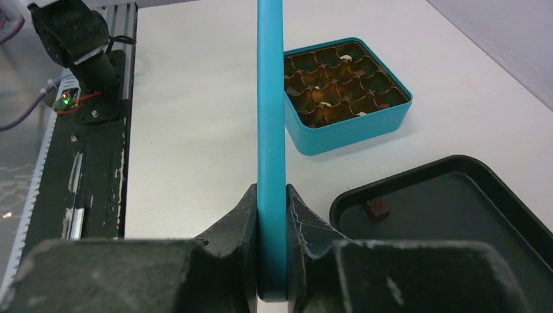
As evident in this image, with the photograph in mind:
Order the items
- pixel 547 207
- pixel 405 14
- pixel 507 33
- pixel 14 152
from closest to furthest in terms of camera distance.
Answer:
pixel 547 207
pixel 14 152
pixel 507 33
pixel 405 14

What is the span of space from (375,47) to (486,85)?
8.51 inches

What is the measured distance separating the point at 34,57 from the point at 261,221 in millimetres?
720

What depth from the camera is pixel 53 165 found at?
41.9cm

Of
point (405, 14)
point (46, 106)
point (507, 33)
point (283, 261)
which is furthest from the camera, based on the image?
point (405, 14)

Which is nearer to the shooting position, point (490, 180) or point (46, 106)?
point (490, 180)

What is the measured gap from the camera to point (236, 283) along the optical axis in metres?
0.06

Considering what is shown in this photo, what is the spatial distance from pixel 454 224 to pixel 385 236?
9.4cm

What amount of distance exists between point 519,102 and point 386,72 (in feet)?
0.83

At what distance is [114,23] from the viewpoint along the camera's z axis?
2.127 ft

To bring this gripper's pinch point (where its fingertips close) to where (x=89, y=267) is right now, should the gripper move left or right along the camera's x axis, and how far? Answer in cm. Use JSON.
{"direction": "left", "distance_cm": 2.0}

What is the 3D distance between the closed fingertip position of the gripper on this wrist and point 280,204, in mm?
42

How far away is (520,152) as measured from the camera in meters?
0.43

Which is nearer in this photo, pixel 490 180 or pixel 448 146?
pixel 490 180

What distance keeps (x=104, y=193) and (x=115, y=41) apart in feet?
1.14

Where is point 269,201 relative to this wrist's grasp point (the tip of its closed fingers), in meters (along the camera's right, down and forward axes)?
(-0.001, 0.000, -0.042)

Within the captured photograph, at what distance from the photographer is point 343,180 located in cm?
40.3

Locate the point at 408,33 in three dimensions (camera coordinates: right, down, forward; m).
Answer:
(0.293, -0.272, 0.614)

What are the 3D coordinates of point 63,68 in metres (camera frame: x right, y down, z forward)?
(-0.421, -0.177, 0.555)

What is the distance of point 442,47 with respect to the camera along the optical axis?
22.96 inches

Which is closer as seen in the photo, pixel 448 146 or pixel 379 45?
pixel 448 146

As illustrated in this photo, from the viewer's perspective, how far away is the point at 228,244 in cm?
7.3

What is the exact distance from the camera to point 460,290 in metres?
0.03

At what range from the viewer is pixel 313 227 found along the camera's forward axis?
87 mm

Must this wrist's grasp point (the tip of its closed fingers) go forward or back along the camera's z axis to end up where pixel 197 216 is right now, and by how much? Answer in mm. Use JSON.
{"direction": "forward", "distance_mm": 224}

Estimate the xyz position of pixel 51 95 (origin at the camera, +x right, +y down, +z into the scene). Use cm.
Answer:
(-40.9, -11.3, 51.0)

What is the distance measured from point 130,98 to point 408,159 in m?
0.48
